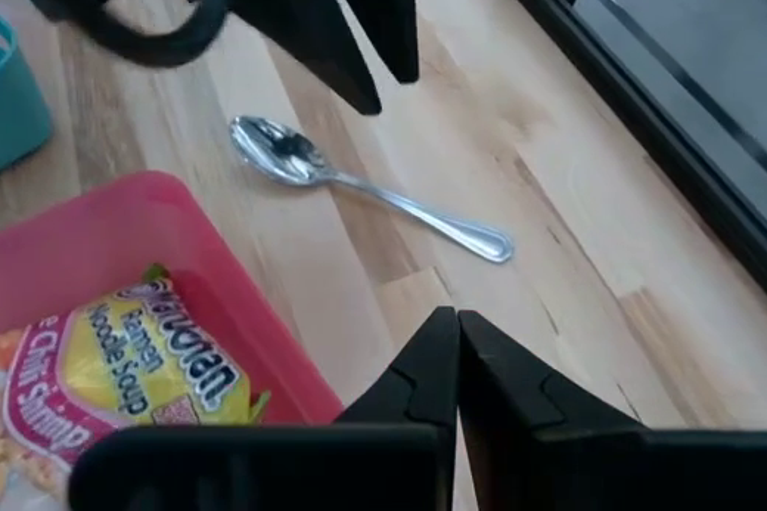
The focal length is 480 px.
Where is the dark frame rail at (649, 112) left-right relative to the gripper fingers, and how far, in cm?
right 15.9 centimetres
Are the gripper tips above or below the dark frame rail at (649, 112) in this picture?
below
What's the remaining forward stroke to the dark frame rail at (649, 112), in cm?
around 26.2 centimetres
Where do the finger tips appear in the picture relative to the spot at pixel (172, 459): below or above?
above
